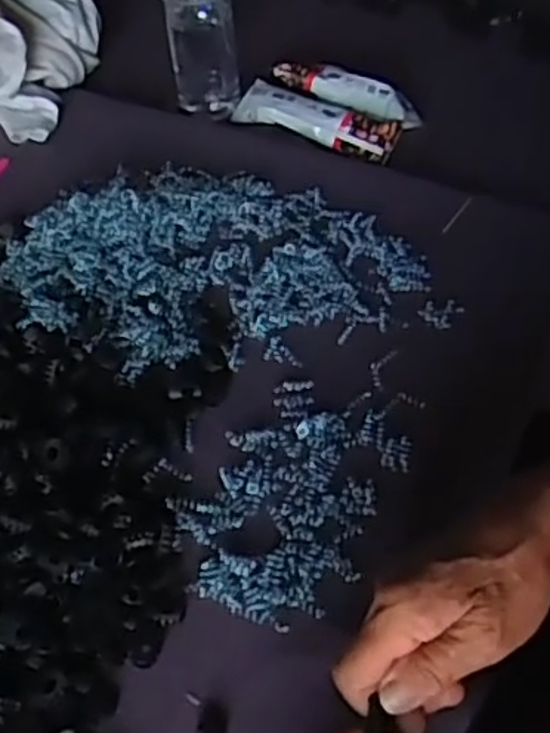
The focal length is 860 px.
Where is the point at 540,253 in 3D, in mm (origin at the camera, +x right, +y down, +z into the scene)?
(215, -92, 694)

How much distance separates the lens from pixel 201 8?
27.96 inches

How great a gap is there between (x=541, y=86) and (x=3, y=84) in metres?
0.514

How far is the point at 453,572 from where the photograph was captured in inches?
14.83

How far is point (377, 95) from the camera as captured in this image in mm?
769

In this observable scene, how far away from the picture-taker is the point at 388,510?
20.78 inches

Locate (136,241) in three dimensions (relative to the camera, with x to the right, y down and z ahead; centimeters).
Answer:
(-10.7, -9.7, 66.2)

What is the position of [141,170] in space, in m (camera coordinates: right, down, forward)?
(-0.114, -0.167, 0.725)

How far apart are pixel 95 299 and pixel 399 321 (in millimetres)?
222

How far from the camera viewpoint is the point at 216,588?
1.638 ft

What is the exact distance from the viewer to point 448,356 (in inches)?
23.76

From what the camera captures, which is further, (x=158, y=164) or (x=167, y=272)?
(x=158, y=164)

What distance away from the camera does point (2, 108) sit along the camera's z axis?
780mm

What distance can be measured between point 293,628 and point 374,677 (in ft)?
0.358

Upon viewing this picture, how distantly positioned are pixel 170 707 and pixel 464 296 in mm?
407

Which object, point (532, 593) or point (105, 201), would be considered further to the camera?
point (105, 201)

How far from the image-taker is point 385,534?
0.515 m

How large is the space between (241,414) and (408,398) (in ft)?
0.366

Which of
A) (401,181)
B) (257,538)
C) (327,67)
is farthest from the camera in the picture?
(327,67)

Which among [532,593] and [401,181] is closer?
[532,593]

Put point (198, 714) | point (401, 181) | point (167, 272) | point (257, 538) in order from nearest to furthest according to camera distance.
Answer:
point (198, 714), point (257, 538), point (167, 272), point (401, 181)

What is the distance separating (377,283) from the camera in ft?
2.103

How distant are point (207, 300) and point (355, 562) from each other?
23.0cm
